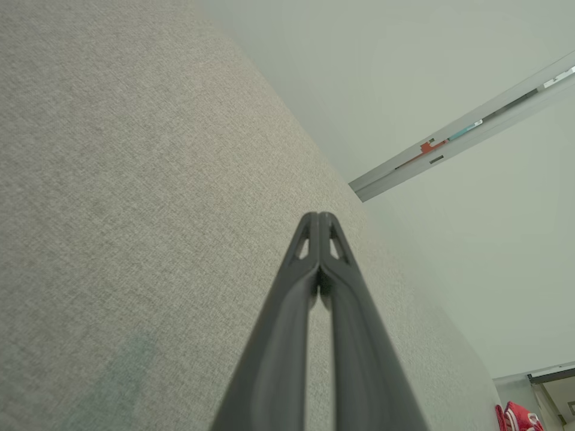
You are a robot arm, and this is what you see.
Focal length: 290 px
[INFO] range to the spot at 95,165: 173 millimetres
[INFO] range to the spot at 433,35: 571 millimetres
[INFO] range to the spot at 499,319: 930 millimetres
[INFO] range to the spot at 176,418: 152 millimetres
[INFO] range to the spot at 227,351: 183 millimetres
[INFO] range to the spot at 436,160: 709 millimetres
